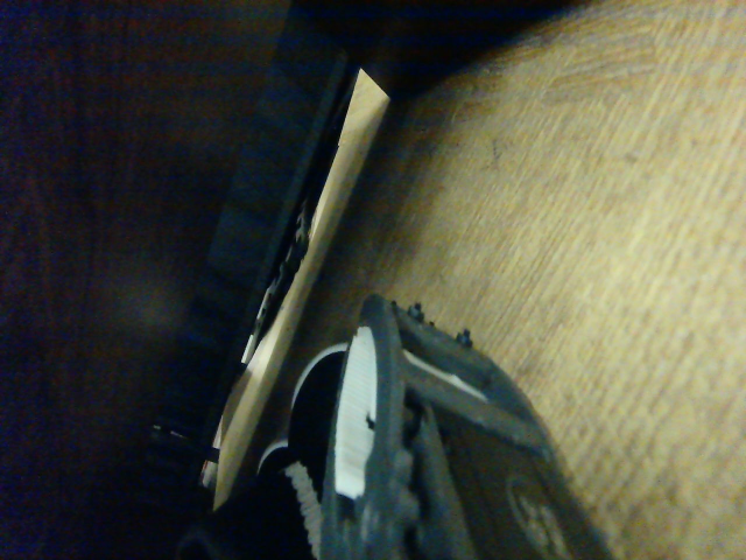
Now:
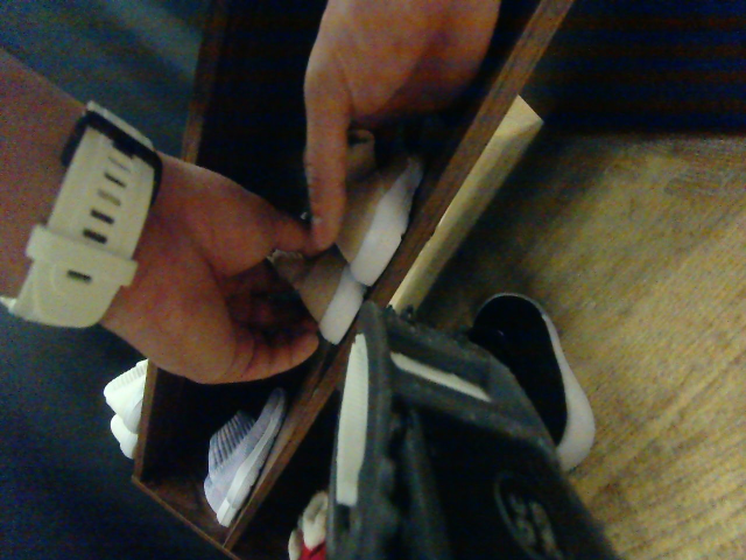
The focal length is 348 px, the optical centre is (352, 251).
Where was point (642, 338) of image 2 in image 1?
[577, 453]
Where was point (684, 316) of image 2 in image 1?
[680, 381]
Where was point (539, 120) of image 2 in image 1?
[385, 97]
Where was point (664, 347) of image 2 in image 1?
[648, 492]
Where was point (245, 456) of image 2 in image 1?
out of view
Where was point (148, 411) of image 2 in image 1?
out of view
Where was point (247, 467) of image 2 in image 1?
out of view
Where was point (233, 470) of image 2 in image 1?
out of view
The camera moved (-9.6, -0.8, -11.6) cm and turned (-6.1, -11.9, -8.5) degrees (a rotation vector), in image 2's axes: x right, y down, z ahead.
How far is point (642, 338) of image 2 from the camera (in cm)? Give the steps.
Match in image 1: (577, 453)
Lens distortion: small
Corrected for the turn = (577, 453) rotated by (6.1, 11.9, 8.5) degrees = (641, 473)
Shift in y = 473 - 338 = 135 px
Pixels from centre = 473 - 251 = 222 px
Depth = (focal length · move down - pixels from centre · move ahead) / shift = (348 · (-0.8) - 222 · (-11.6)) / 135 = (-278.4 - (-2575.2)) / 135 = 2296.8 / 135 = 17.0 cm
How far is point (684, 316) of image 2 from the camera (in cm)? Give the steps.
Match in image 1: (680, 381)
Lens distortion: small
Corrected for the turn = (680, 381) rotated by (6.1, 11.9, 8.5) degrees = (801, 429)
Shift in x = 801 - 684 = 117 px
Pixels from centre = 801 - 352 = 449 px
Depth = (focal length · move right - pixels from centre · move ahead) / shift = (348 · (-9.6) - 449 · (-11.6)) / 117 = (-3340.8 - (-5208.4)) / 117 = 1867.6 / 117 = 16.0 cm
